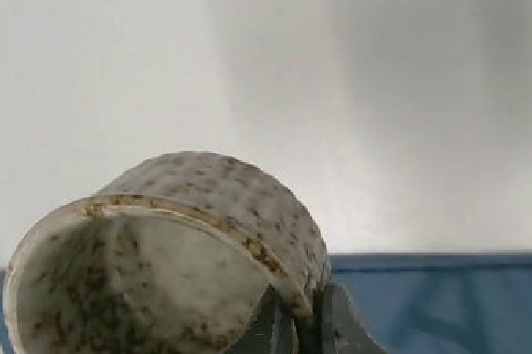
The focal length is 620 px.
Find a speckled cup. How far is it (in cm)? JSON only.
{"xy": [142, 277], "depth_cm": 16.4}
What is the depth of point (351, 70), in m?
0.249
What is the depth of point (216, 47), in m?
0.278
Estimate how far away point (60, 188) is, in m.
0.364
